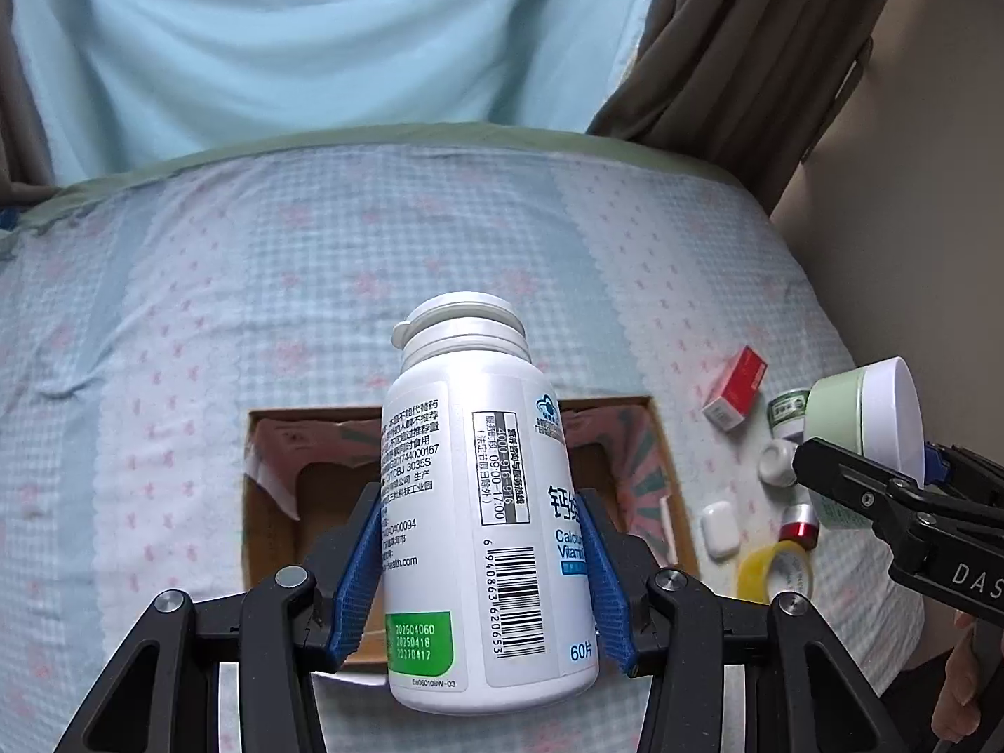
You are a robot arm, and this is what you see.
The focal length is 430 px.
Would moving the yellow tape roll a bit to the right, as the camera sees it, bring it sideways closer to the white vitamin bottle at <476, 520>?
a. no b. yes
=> a.
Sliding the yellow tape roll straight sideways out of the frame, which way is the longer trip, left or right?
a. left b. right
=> a.
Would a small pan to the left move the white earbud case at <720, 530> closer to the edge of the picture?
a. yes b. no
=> a.
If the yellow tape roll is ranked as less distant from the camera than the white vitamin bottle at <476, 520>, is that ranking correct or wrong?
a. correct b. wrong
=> b.
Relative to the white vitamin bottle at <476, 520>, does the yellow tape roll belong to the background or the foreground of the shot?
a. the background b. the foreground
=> a.
